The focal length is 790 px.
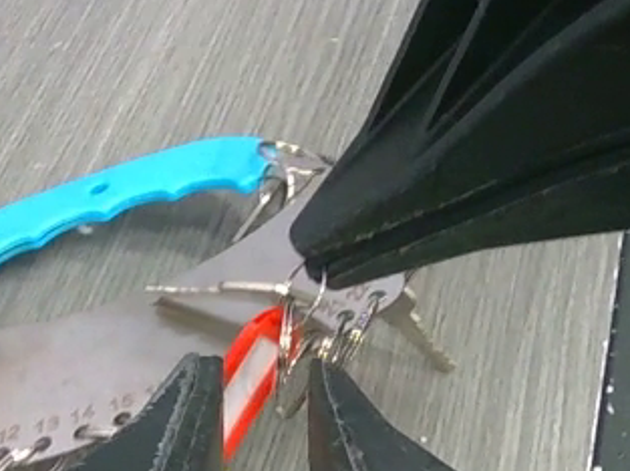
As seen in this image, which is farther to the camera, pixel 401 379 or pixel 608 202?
pixel 401 379

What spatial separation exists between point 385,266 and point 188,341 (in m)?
0.08

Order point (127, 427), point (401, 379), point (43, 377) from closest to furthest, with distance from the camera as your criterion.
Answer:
point (127, 427)
point (43, 377)
point (401, 379)

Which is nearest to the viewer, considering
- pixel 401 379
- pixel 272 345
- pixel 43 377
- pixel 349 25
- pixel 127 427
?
pixel 127 427

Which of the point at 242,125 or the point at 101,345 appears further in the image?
the point at 242,125

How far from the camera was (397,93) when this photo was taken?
0.16 meters

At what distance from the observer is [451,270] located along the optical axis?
0.29m

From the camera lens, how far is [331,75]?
32.2 cm

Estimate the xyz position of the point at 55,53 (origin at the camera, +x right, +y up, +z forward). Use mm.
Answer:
(-99, 69, 301)

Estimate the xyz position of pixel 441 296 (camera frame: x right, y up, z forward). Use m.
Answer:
(0.045, -0.022, 0.284)

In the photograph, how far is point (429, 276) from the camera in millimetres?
287

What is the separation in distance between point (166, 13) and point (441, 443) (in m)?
0.20

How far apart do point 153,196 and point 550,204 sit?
15.5 cm

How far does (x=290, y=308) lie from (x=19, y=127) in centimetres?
15.0

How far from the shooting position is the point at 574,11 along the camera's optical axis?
0.445 ft

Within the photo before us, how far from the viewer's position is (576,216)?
129mm

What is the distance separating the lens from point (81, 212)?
25.5 centimetres

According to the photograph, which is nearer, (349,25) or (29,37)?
(29,37)

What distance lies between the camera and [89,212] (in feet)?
0.83

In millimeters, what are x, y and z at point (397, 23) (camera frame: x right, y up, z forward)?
(35, 90, 344)

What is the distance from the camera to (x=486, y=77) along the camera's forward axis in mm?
142

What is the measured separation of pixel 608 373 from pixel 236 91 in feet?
0.57

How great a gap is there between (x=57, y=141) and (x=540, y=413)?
7.66 inches
